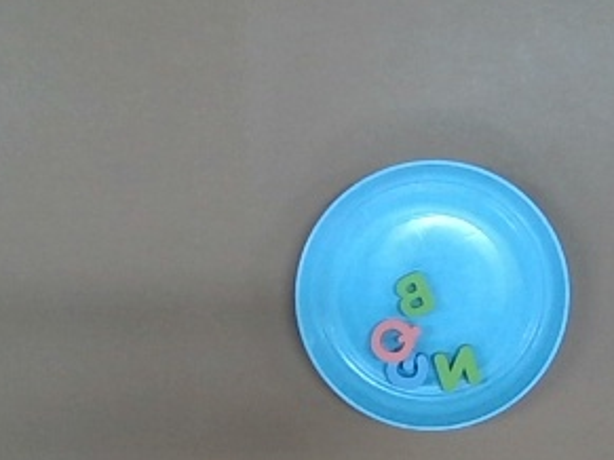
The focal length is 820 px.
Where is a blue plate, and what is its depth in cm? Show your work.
Pixel: (431, 271)
Endpoints: (336, 391), (529, 198)
Size in the image = √((529 − 336)² + (391 − 198)²) = 273 px
True size ≈ 19.7 cm
Depth = focal length × true size / size in the image = 820 × 19.7 / 273 = 59.2 cm
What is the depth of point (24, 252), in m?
0.62
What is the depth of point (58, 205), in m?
0.61
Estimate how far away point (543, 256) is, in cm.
59.0
